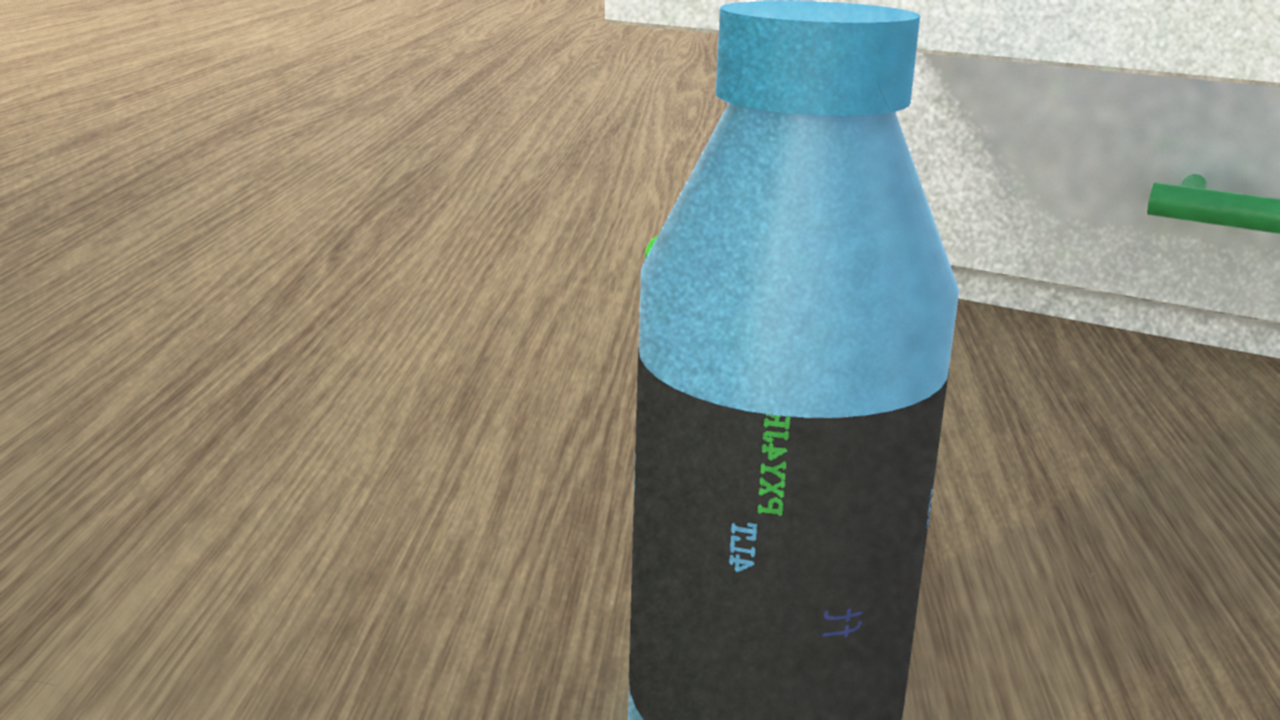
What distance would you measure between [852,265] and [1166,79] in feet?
0.966

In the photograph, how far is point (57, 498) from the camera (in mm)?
316

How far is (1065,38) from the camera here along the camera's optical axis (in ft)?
0.797

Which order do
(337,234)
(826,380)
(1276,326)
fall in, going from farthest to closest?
(337,234)
(1276,326)
(826,380)

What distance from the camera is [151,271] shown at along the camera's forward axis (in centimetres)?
49.2

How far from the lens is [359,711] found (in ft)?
0.788

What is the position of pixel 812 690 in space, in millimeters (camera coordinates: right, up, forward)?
(28, -54, 198)

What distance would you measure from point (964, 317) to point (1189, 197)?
9.9cm

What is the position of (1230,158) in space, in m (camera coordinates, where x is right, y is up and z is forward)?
(0.202, 0.069, 0.412)

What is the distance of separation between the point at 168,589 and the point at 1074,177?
1.097 ft

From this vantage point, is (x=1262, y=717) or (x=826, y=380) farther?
(x=1262, y=717)

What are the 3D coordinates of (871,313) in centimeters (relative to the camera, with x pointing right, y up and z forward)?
(3.4, 0.7, 17.5)

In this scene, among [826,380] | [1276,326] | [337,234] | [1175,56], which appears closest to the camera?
[826,380]

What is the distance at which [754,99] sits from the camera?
0.577 ft

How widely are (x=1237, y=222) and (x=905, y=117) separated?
5.05 inches

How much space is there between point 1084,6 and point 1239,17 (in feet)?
0.092

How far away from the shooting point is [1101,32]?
9.42 inches

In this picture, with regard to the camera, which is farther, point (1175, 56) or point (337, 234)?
point (337, 234)

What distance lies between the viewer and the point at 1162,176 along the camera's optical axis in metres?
0.425

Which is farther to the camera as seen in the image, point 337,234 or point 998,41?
point 337,234

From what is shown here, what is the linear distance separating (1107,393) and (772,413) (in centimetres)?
26.0

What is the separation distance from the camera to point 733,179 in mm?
180

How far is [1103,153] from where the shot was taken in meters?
0.432
